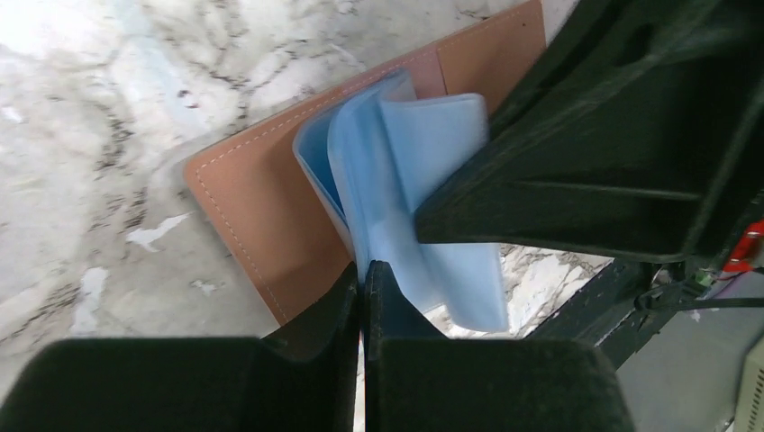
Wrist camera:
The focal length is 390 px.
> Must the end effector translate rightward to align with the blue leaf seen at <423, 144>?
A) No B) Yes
B
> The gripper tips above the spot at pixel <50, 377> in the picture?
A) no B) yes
B
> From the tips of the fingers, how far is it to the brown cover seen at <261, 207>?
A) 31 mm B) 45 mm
B
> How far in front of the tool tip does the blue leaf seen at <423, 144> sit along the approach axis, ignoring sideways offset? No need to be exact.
16 mm.
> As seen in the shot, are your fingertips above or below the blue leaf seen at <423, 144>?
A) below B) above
A
